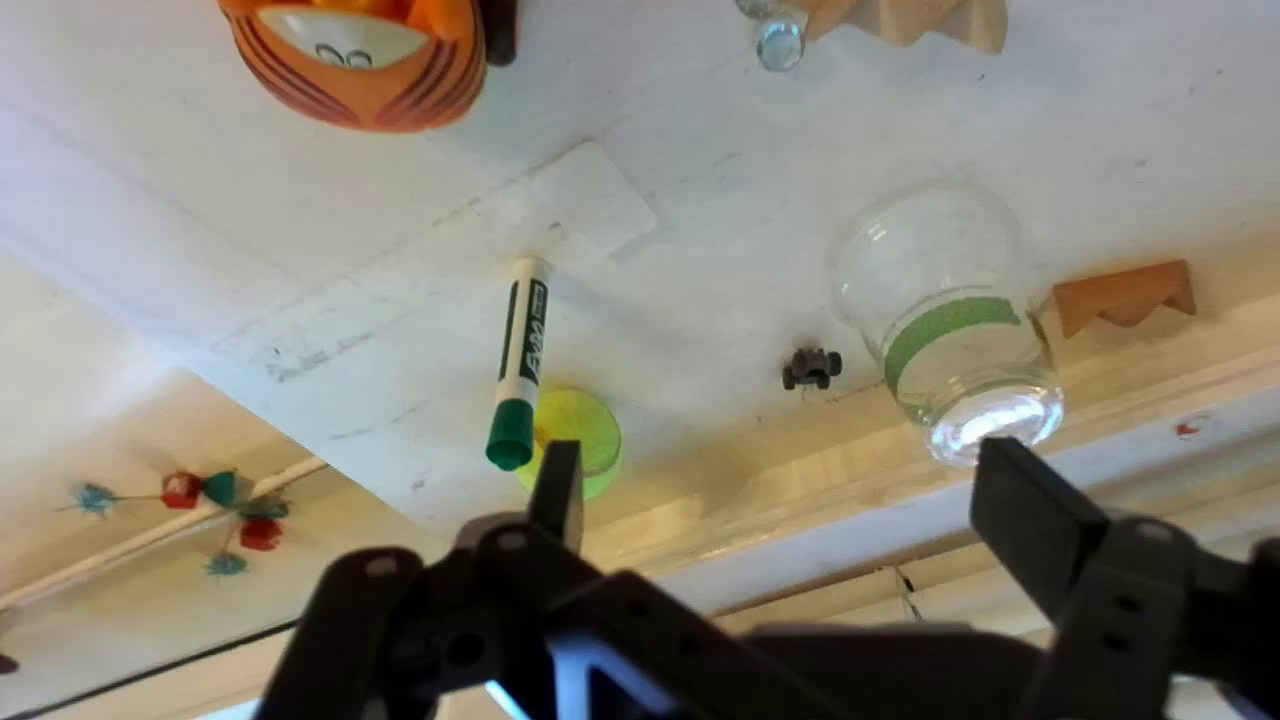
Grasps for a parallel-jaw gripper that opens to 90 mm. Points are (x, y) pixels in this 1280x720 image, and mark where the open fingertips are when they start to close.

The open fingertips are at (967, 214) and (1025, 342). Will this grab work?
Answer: No

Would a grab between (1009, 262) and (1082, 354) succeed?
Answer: No

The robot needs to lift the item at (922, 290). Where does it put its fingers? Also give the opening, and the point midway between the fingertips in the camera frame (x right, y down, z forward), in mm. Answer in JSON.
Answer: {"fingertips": [[883, 399], [1066, 344]], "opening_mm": 75, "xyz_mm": [138, 3, 311]}

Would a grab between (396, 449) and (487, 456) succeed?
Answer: No

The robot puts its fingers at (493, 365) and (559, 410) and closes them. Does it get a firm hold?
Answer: Yes

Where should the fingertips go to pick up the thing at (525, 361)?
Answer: [[466, 392], [563, 401]]

